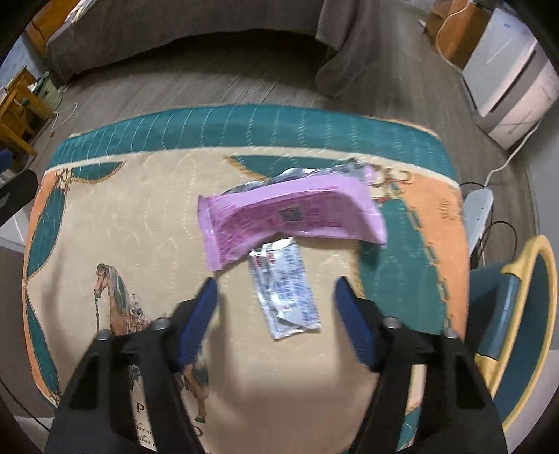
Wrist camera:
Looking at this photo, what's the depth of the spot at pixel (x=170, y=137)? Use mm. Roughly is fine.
156 millimetres
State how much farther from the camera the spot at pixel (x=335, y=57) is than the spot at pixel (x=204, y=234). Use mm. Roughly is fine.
253 millimetres
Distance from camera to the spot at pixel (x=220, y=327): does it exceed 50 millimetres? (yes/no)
yes
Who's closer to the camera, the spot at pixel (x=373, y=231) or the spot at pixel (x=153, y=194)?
the spot at pixel (x=373, y=231)
